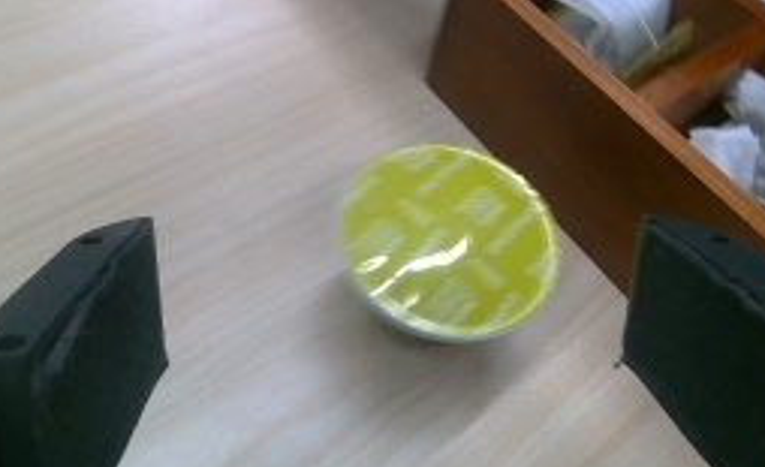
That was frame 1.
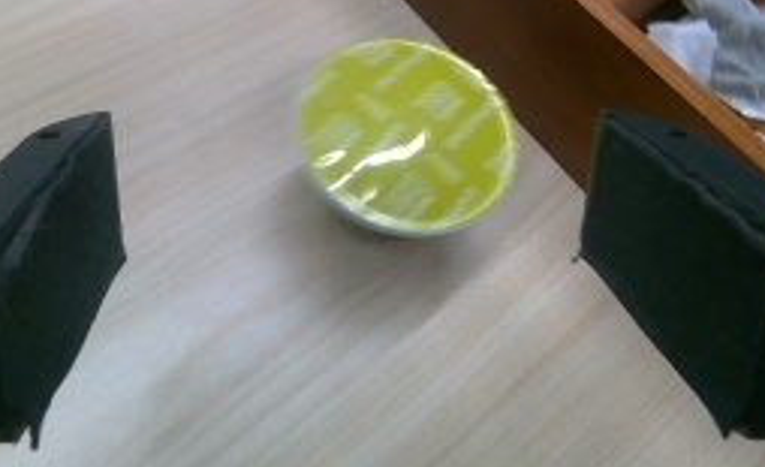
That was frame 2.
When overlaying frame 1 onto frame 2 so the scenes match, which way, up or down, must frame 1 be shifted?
up
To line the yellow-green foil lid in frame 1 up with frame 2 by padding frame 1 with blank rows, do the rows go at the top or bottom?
bottom
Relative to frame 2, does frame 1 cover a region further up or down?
up
